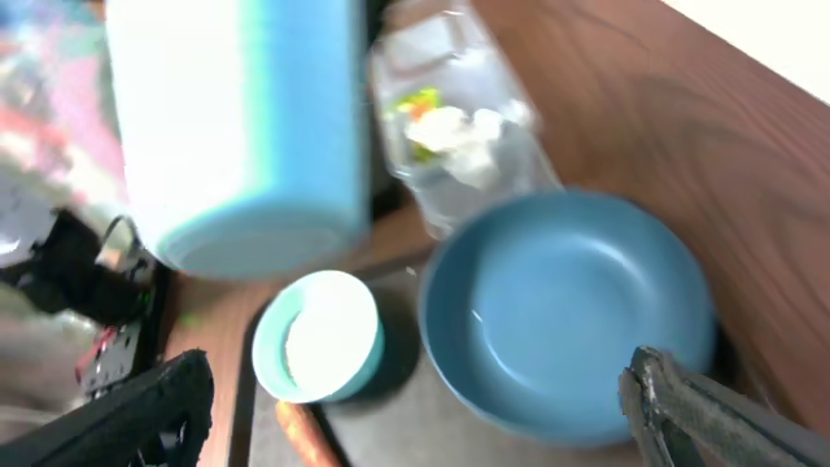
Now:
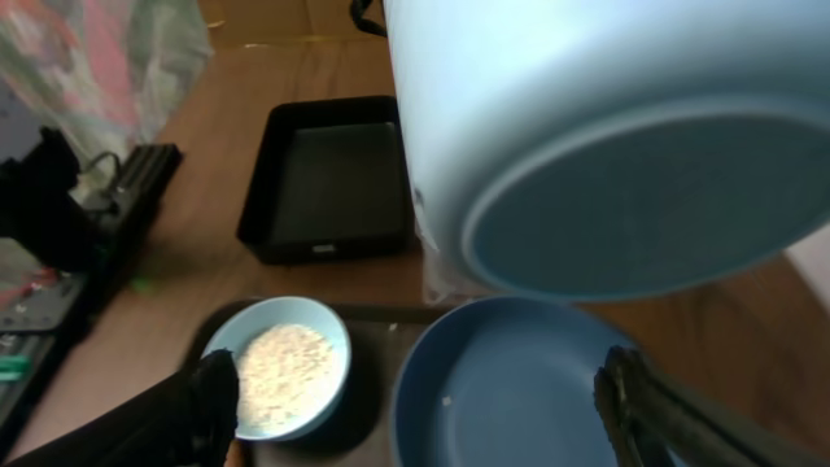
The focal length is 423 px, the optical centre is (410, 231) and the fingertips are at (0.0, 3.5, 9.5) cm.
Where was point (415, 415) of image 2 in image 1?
[449, 332]
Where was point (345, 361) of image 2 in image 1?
[376, 317]
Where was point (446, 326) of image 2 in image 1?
[453, 253]
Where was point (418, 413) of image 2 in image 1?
[451, 330]
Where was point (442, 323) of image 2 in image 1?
[449, 252]
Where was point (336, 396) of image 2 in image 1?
[376, 343]
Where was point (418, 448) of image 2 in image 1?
[459, 359]
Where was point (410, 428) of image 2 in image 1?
[448, 345]
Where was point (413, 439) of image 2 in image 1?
[451, 352]
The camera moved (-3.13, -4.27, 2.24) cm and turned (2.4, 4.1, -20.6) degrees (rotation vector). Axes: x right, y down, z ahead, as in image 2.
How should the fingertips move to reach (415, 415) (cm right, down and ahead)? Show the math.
Same point in image 1: (449, 332)
Lens distortion: small
Without the rotation = (449, 332) rotated by (-2.4, -4.1, 20.6) degrees = (378, 352)
Parallax in y = 352 − 415 = -63 px
Pixels from centre = 352 − 231 = 121 px
Depth = (focal length × move down − pixels from centre × move ahead) / parallax = (423 × (-4.27) − 121 × 2.24) / (-63) = (-1806.21 − 271.04) / (-63) = -2077.25 / (-63) = 33.0 cm
Right of the camera = (x − centre x) × depth / focal length = (415 − 410) × 33.0 / 423 = 0.4 cm
Down from the camera = (y − centre y) × depth / focal length = (415 − 231) × 33.0 / 423 = 14.4 cm
From the fingertips = (right, down, depth) − fingertips = (0.4, 14.4, 33.0) − (0.0, 3.5, 9.5) = (0.4, 10.9, 23.5) cm
Between the fingers? no
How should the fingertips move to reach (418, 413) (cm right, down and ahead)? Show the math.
Same point in image 1: (451, 330)
Lens distortion: small
Without the rotation = (451, 330) rotated by (-2.4, -4.1, 20.6) degrees = (381, 351)
Parallax in y = 351 − 413 = -62 px
Pixels from centre = 351 − 231 = 120 px
Depth = (focal length × move down − pixels from centre × move ahead) / parallax = (423 × (-4.27) − 120 × 2.24) / (-62) = (-1806.21 − 268.8) / (-62) = -2075.01 / (-62) = 33.5 cm
Right of the camera = (x − centre x) × depth / focal length = (418 − 410) × 33.5 / 423 = 0.6 cm
Down from the camera = (y − centre y) × depth / focal length = (413 − 231) × 33.5 / 423 = 14.4 cm
From the fingertips = (right, down, depth) − fingertips = (0.6, 14.4, 33.5) − (0.0, 3.5, 9.5) = (0.6, 10.9, 24.0) cm
Between the fingers? no
